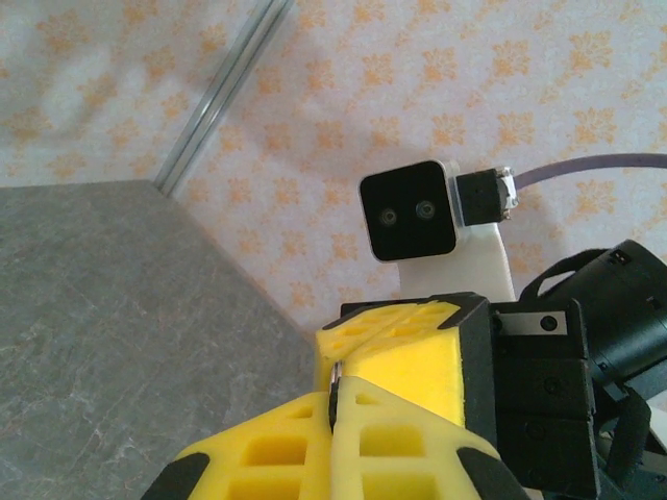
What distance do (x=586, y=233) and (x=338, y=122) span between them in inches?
15.84

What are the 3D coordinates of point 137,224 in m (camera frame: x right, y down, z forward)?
(-0.304, -0.042, 0.649)

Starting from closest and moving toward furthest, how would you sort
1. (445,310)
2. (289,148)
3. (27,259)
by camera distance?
(445,310) < (27,259) < (289,148)

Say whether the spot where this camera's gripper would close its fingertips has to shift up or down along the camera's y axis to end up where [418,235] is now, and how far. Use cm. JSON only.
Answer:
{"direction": "up", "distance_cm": 4.1}

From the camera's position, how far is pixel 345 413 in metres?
0.08

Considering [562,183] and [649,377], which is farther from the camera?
[562,183]

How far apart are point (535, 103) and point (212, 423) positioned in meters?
0.59

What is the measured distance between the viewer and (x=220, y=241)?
0.79m

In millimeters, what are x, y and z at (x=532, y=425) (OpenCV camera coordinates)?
(73, 63, 146)

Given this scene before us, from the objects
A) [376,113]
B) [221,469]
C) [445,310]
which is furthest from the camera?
[376,113]

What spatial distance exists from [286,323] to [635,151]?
567mm

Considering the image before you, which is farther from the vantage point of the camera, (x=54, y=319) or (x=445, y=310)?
(x=54, y=319)

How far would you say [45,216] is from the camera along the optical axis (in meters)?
0.54

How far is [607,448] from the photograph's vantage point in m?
0.21

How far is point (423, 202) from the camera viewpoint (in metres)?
0.18

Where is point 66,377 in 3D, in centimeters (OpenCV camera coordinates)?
(-26.4, 12.8, 40.9)

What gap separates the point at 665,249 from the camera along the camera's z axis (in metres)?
0.54

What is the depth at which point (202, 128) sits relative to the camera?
732 millimetres

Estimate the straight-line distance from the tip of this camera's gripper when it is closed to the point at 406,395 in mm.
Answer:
23

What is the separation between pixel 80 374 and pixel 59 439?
7.0 centimetres

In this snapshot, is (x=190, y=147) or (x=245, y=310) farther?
(x=190, y=147)

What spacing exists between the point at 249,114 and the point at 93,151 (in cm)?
25.6

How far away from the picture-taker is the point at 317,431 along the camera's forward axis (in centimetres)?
7.1

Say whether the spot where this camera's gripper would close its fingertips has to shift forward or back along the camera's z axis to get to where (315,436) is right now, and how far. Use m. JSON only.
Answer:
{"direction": "back", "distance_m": 0.025}

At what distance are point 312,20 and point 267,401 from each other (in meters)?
0.58

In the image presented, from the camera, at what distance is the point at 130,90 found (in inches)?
22.92

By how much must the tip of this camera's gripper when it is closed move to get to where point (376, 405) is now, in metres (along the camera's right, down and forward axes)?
(0.008, -0.005, -0.014)
